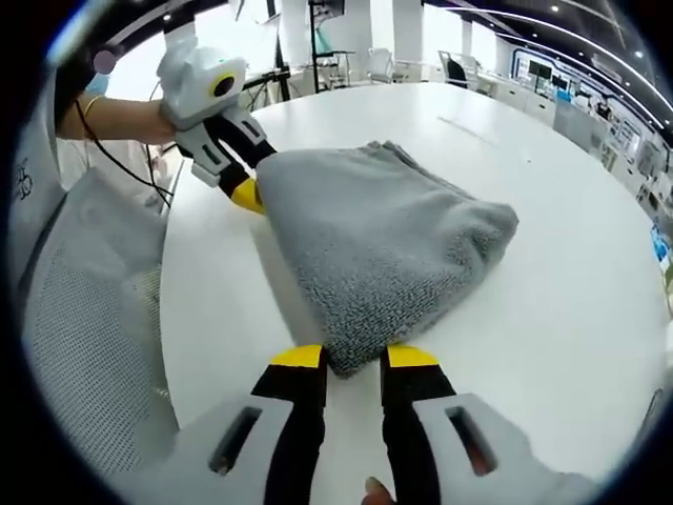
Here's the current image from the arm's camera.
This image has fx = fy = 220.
Along the viewing direction, how far away is point (419,104) (centimeters)?

Around 49 centimetres.

What's the camera depth reading for point (354,302) (centimeters)?

Around 11 centimetres.

Of point (519,130) and point (273,241), which is a longer way from the camera?

Point (519,130).

